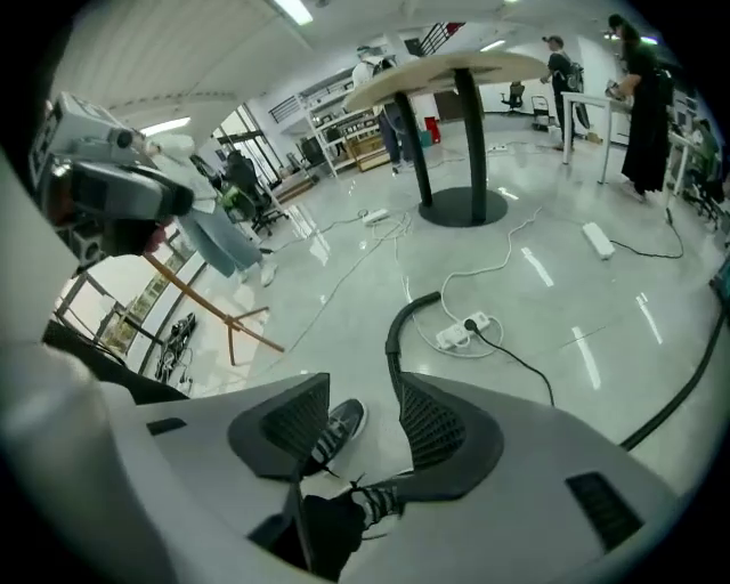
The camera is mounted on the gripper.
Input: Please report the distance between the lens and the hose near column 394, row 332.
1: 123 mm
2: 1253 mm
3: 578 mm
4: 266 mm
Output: 3
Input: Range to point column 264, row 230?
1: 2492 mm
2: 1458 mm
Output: 1
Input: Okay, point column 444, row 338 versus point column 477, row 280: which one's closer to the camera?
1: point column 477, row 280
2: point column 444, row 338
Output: 2
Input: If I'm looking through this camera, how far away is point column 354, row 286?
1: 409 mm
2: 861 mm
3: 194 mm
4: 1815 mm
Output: 2
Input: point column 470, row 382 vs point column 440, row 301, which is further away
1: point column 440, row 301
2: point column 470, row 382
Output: 1
